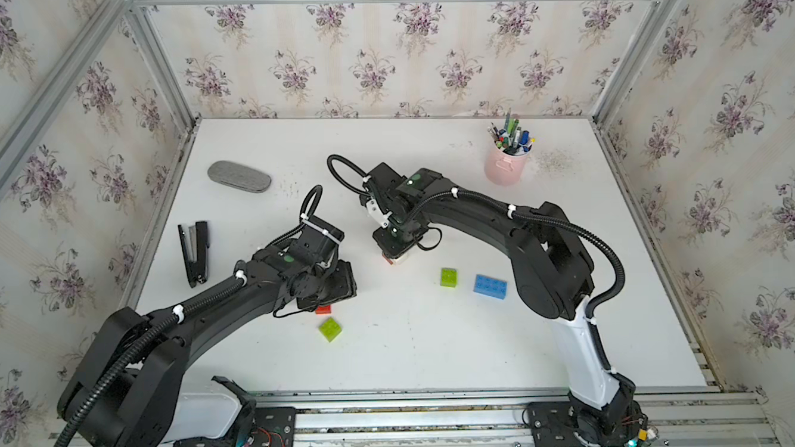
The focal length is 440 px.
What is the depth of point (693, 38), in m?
0.929
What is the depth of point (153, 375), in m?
0.408
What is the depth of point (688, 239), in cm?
94.8
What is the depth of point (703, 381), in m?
0.801
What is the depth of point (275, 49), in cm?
109.4
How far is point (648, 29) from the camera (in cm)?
102.8
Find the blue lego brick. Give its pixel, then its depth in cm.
(483, 284), 89.7 cm
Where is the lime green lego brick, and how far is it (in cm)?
(330, 329), 84.0 cm
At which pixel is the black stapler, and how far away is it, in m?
(195, 237), 0.955 m
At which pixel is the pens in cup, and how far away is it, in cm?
(511, 140), 105.8 cm
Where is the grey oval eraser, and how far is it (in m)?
(236, 174), 1.046 m
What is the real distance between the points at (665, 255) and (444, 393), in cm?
61.9
